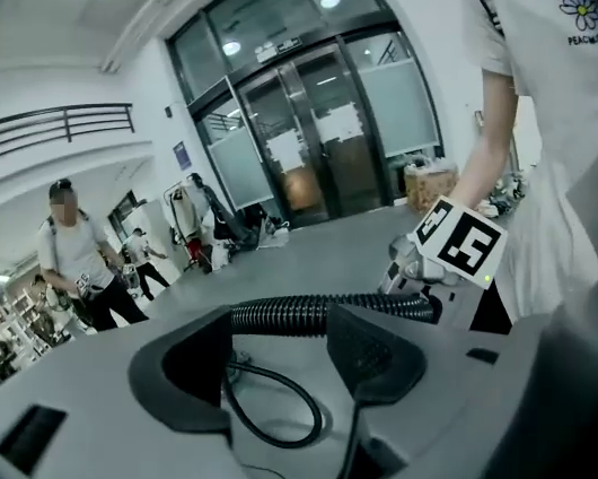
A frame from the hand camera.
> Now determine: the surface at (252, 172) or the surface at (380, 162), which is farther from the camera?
The surface at (252, 172).
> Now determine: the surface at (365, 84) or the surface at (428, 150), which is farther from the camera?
The surface at (428, 150).
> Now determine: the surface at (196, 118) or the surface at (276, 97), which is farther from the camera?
The surface at (196, 118).
